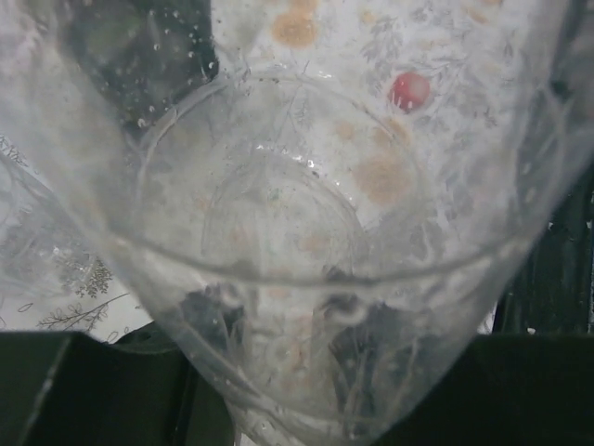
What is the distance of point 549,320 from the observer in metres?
0.27

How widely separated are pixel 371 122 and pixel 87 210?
0.23m

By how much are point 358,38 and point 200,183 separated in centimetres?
20.4

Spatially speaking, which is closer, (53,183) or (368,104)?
(53,183)

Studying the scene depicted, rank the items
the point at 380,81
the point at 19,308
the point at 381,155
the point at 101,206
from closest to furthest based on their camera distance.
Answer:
the point at 19,308 → the point at 101,206 → the point at 381,155 → the point at 380,81

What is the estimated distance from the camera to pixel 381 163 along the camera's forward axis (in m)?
0.29

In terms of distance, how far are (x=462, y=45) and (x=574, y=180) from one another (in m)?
0.16

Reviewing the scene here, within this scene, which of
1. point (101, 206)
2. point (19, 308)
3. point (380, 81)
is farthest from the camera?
point (380, 81)

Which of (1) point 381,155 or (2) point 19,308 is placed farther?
(1) point 381,155

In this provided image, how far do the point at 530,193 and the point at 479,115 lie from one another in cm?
7.9

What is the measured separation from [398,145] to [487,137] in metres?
0.08

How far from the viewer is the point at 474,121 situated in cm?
31.3

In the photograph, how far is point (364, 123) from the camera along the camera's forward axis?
30.5cm

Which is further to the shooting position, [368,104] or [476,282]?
[368,104]

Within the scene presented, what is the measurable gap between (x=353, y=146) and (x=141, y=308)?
199mm

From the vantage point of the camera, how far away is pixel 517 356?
0.115ft

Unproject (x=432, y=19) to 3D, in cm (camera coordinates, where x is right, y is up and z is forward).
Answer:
(13.8, 20.1, 35.0)

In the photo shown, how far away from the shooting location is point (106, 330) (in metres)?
0.23

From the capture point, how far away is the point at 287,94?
307mm

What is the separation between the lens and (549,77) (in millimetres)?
327

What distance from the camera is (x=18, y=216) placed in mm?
252

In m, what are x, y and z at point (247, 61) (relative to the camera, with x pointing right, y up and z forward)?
(-0.037, 0.142, 0.314)

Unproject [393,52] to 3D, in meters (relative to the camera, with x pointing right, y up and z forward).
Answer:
(0.096, 0.160, 0.332)
